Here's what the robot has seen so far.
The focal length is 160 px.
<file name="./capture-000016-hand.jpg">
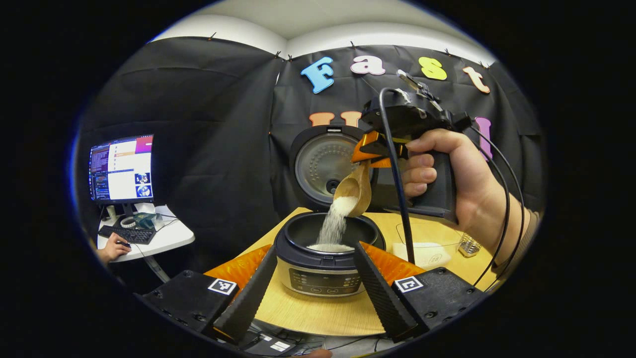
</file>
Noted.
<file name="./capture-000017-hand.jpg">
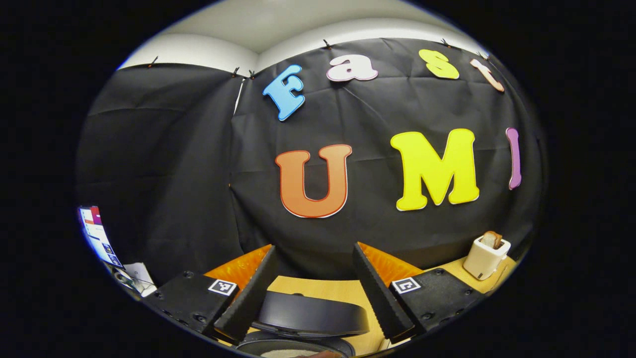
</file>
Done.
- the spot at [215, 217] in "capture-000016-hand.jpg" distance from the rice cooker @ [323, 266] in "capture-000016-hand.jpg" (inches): 32
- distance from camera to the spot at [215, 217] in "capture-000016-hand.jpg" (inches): 29
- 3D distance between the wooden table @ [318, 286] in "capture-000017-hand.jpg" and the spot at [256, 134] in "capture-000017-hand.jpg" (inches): 31
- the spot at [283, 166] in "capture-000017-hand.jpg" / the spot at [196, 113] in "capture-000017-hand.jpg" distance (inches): 22
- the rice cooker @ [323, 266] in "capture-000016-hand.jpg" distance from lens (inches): 8
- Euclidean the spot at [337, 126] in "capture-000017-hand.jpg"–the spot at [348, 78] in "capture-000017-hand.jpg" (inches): 10
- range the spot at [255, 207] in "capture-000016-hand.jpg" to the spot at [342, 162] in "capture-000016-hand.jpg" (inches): 29
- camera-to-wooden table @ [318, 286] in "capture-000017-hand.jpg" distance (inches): 20
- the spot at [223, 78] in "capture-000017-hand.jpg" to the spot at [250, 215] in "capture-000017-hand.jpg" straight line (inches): 35
